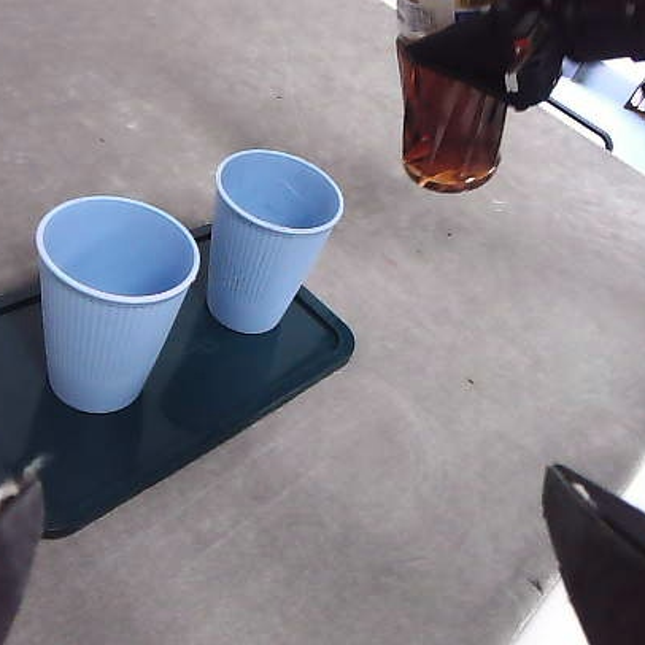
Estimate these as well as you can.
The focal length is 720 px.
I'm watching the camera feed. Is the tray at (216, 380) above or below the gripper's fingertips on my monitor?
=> above
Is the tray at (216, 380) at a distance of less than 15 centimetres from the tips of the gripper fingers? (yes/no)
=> no
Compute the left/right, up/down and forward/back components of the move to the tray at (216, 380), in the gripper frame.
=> left by 5.3 centimetres, down by 13.7 centimetres, forward by 33.0 centimetres
